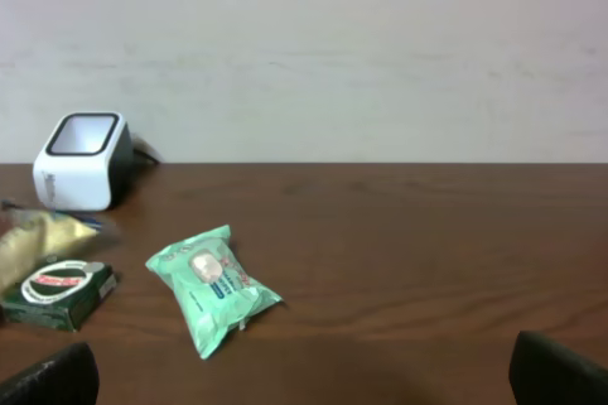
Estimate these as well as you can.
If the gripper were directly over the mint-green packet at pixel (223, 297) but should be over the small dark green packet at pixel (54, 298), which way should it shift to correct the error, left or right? Left.
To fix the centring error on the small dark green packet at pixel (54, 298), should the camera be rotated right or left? Left.
